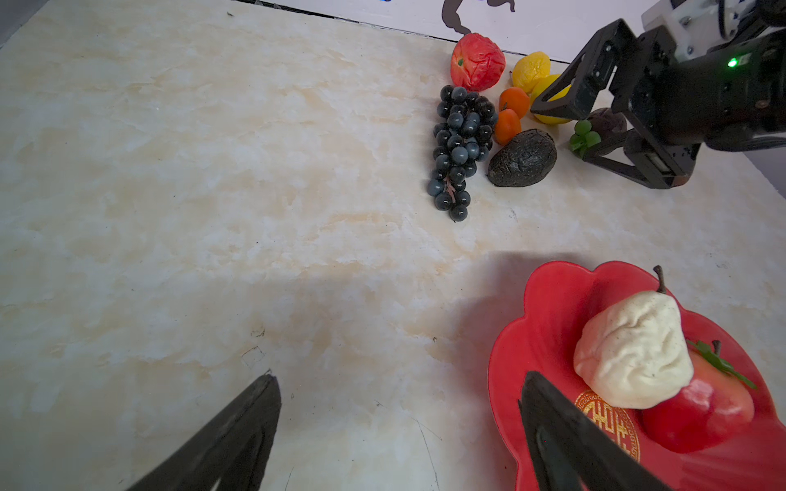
Q: in the tool frame, how should the end effector translate to align with the avocado? I need it in millimeters. A rough figure will do. Leave out the unit. Positive means right and up.
=> 141, 21
From this vantage point, how far off is the avocado? I need it in millimeters. A rough figure will do. Leave out the unit.
=> 307
